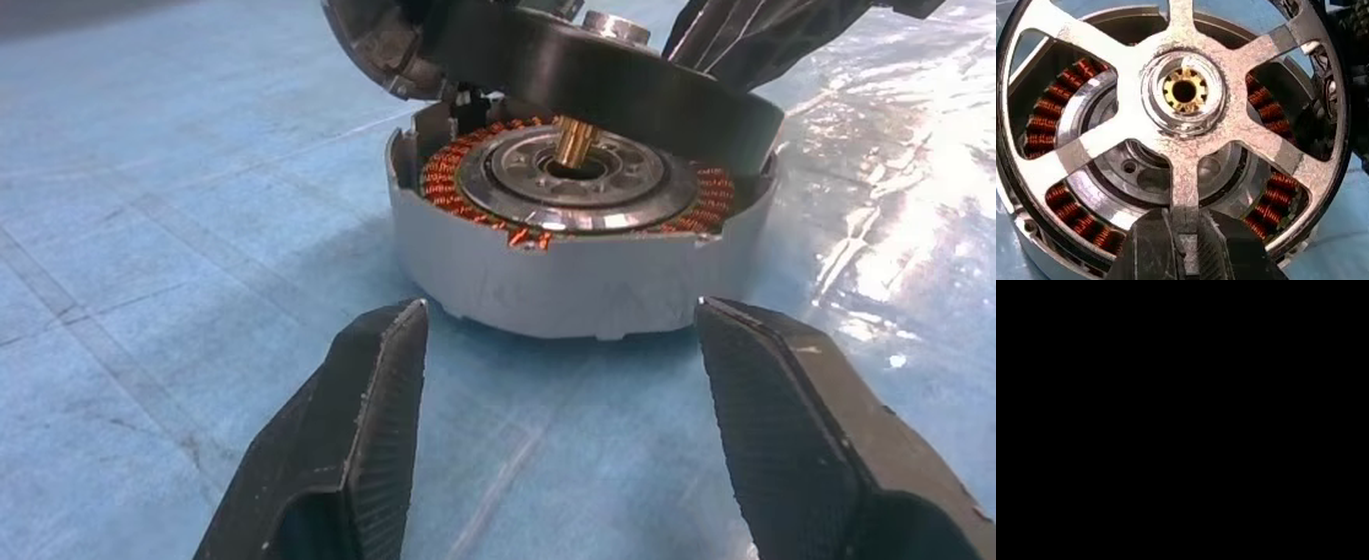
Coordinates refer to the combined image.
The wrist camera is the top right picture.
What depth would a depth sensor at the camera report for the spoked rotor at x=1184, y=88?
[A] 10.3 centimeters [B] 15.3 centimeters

[A] 10.3 centimeters

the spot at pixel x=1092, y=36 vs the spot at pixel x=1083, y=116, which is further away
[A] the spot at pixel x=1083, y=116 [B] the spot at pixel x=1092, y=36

[A] the spot at pixel x=1083, y=116

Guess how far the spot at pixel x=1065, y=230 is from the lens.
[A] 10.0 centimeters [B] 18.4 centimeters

[A] 10.0 centimeters

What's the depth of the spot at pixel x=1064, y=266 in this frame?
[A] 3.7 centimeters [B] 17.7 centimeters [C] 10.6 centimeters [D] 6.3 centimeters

[C] 10.6 centimeters

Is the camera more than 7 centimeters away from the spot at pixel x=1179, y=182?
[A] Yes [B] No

[A] Yes

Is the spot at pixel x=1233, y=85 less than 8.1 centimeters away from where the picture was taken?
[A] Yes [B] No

[B] No

